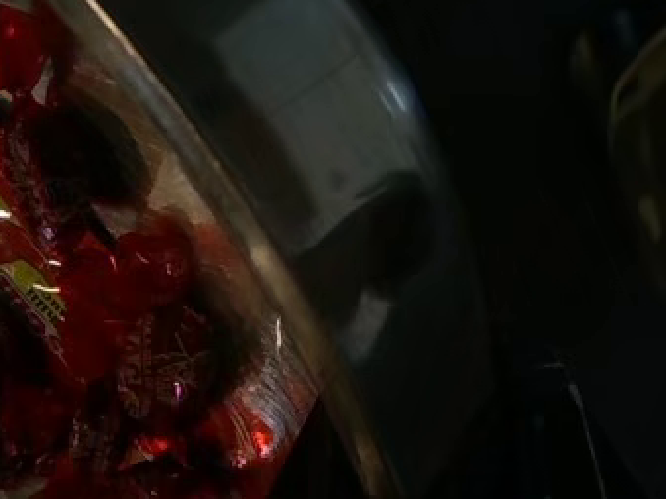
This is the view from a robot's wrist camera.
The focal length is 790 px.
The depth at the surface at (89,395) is 17.0 cm.
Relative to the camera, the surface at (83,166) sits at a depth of 14.6 cm.
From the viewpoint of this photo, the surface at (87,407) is 17.2 cm away.
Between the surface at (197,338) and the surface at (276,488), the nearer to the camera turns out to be the surface at (276,488).
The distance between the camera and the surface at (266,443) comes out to 16.6 cm.
